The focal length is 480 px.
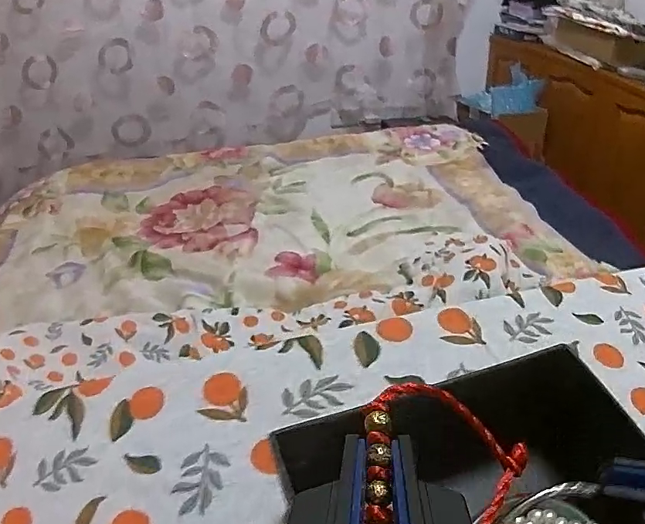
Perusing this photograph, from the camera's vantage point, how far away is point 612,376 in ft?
0.767

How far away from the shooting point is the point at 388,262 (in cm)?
82.0

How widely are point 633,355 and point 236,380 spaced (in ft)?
0.787

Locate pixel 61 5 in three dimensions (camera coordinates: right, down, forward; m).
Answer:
(-1.019, -1.016, 1.435)

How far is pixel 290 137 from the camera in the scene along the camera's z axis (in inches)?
79.84

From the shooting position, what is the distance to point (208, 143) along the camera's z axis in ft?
6.343

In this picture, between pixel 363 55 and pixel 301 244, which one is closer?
pixel 301 244

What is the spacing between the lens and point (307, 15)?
1.749 metres

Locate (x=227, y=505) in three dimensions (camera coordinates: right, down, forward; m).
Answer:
(-0.044, 0.104, 0.186)

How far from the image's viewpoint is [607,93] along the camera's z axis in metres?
1.379

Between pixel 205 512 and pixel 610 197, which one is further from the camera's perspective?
pixel 610 197

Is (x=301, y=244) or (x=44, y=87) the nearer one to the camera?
(x=301, y=244)

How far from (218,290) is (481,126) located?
1022 mm

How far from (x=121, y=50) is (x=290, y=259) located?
136.3 cm

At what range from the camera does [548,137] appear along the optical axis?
1721 mm

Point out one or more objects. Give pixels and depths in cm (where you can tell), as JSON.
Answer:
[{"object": "black open box", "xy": [542, 402], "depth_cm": 18.5}, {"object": "bangle", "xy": [565, 491]}, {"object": "red cord bracelet", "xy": [434, 406]}, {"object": "floral bed", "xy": [241, 224], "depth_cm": 95.7}]

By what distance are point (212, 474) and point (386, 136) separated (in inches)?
48.96

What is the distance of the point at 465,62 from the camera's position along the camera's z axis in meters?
2.015
